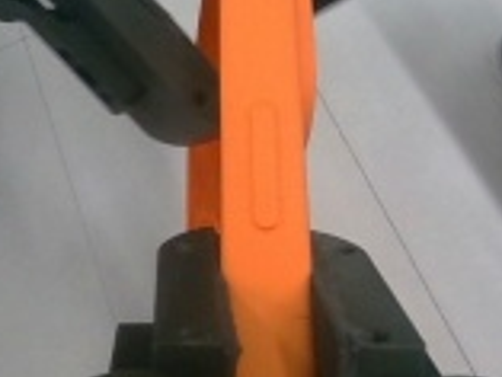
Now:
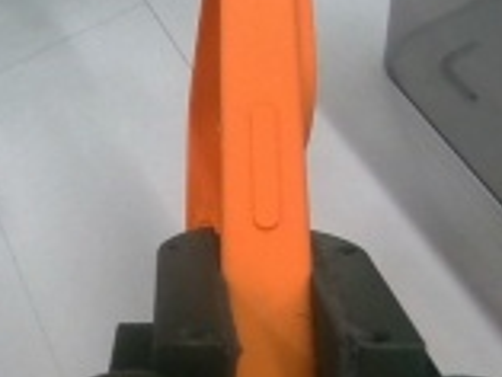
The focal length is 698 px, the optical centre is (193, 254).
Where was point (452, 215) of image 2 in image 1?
out of view
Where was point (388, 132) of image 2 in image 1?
[497, 128]
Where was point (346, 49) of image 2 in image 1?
[458, 31]
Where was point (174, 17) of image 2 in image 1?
out of view
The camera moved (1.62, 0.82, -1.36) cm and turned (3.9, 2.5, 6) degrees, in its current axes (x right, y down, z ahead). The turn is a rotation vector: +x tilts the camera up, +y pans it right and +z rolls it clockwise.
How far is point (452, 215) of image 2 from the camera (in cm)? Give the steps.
Same point in image 1: out of view, so can't triangulate
Estimated depth ≈ 23.0 cm
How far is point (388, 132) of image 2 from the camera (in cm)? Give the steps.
Same point in image 1: (497, 128)
Lens distortion: small
Corrected for the turn = (497, 128) rotated by (-3.9, -2.5, -6) degrees = (446, 150)
Parallax in x = 446 − 388 = 58 px
Pixels from centre = 446 − 193 = 253 px
Depth = (focal length × move right − pixels from centre × move ahead) ÷ parallax = (698 × 1.62 − 253 × (-1.36)) ÷ 58 = (1130.76 − (-344.08)) ÷ 58 = 1474.84 ÷ 58 = 25.4 cm
